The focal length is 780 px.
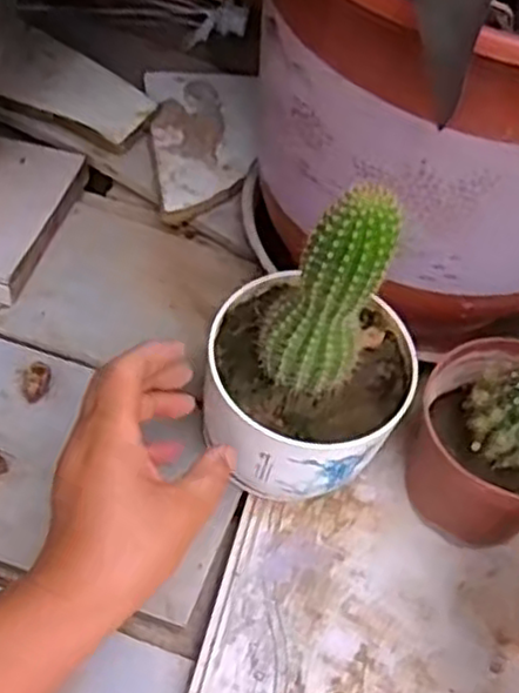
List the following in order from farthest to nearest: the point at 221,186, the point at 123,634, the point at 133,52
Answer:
the point at 133,52
the point at 221,186
the point at 123,634

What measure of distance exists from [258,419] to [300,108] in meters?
0.175

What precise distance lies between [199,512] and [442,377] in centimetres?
17.6

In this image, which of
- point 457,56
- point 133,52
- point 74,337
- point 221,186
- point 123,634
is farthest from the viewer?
point 133,52

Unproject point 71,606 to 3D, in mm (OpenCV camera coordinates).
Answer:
(-79, 109, 313)

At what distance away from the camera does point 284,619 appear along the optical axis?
0.418m

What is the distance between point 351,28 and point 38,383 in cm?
26.3

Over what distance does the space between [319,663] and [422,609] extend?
6.9 cm

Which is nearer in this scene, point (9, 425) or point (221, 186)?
point (9, 425)

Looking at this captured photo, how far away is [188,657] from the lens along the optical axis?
40.9 cm

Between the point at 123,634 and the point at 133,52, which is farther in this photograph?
the point at 133,52

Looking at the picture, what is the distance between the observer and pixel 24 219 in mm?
561

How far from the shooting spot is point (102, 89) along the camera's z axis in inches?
25.23

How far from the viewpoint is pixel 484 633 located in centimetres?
42.5

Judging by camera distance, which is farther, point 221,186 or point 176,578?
point 221,186

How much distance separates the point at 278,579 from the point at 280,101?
0.893 feet

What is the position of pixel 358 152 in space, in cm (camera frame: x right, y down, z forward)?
(5.2, -9.8, 43.7)

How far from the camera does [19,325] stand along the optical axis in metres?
0.526

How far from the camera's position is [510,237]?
454 mm

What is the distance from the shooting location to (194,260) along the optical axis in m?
0.581

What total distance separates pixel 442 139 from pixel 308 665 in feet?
0.910

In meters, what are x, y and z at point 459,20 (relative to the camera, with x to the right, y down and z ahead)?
(0.071, -0.112, 0.305)

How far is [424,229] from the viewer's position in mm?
451
